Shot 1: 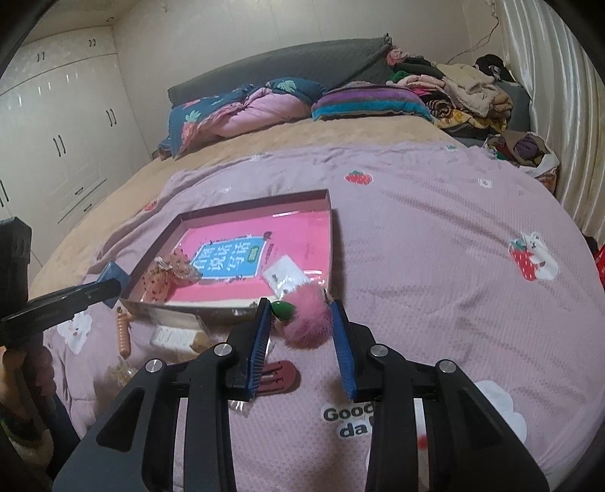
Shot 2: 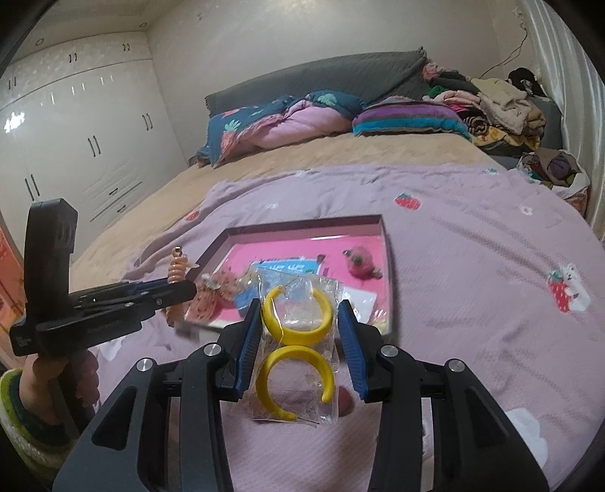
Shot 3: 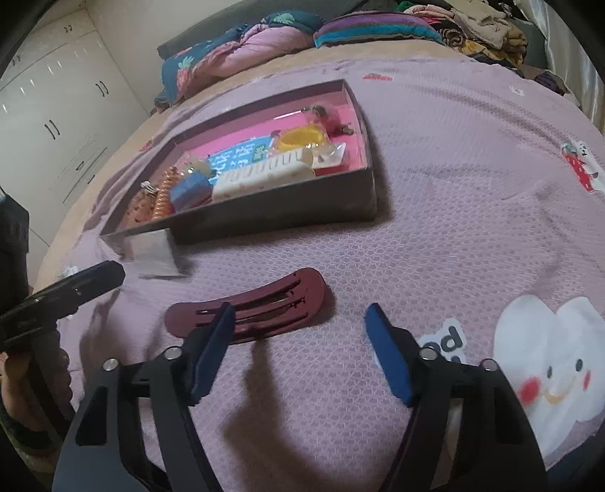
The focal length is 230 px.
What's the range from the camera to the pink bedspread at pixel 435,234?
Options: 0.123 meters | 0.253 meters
0.123 meters
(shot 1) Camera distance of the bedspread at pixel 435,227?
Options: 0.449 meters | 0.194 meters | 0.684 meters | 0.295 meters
0.295 meters
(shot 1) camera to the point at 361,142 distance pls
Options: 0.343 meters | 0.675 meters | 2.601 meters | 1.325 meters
0.675 meters
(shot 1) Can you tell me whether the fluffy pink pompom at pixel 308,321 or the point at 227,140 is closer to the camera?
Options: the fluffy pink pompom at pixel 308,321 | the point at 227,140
the fluffy pink pompom at pixel 308,321
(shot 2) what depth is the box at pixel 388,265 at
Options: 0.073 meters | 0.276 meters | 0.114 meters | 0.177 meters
0.276 meters
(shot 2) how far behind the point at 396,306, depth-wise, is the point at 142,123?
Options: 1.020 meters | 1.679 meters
1.679 meters
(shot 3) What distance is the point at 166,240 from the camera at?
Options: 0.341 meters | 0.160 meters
0.160 meters
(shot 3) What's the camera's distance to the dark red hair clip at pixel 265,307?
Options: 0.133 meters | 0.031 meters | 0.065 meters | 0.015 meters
0.133 meters
